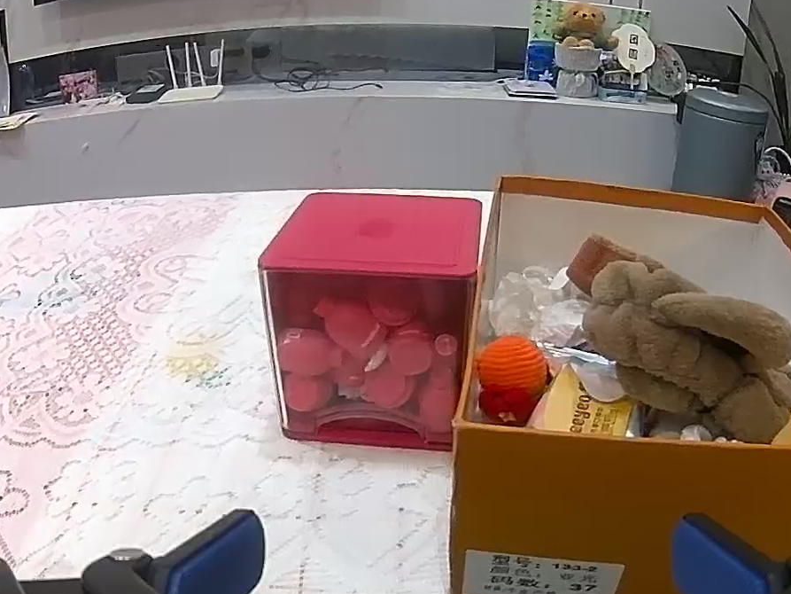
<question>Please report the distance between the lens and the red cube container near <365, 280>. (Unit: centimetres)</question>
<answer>34.0 centimetres</answer>
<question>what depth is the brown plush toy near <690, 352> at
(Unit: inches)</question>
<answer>11.5 inches</answer>
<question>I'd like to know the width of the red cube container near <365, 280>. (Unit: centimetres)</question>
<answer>11.1 centimetres</answer>
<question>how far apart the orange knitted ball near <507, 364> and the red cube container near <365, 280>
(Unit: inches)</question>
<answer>3.7 inches</answer>
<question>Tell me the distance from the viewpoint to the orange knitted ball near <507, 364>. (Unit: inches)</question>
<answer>14.8 inches</answer>
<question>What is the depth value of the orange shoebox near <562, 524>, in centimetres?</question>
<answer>25.2 centimetres</answer>
